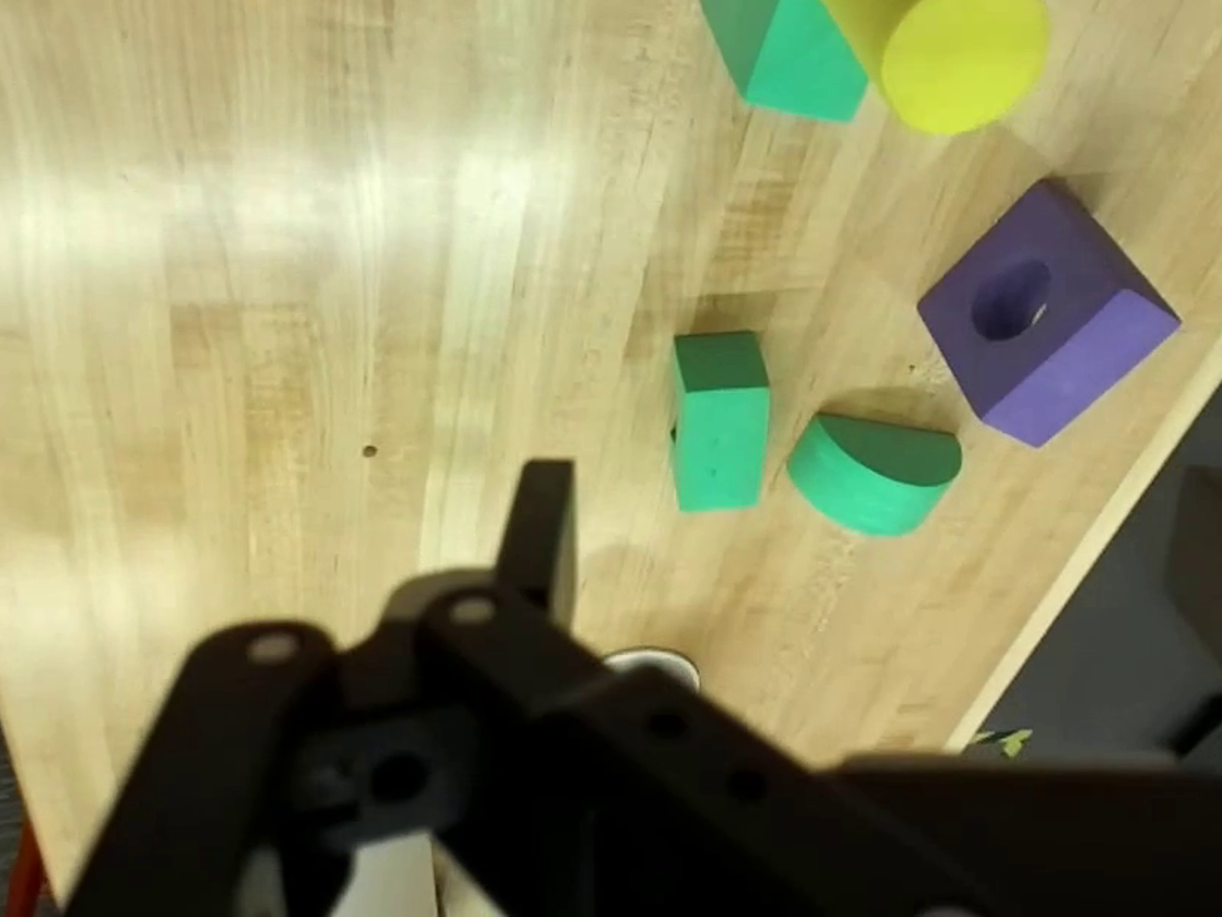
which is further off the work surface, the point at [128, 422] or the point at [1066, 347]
The point at [1066, 347].
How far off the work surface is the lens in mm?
367 mm.
